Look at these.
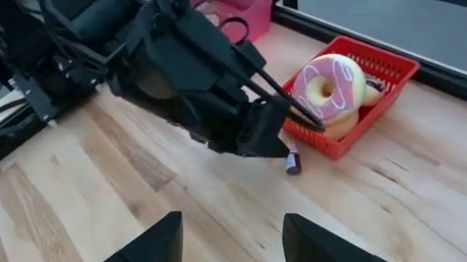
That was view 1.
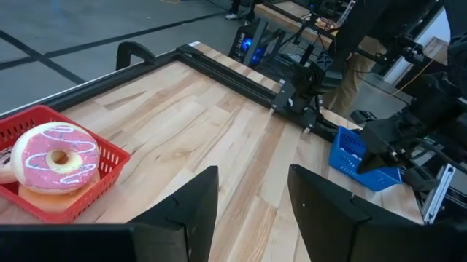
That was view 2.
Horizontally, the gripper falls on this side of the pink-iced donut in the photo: right
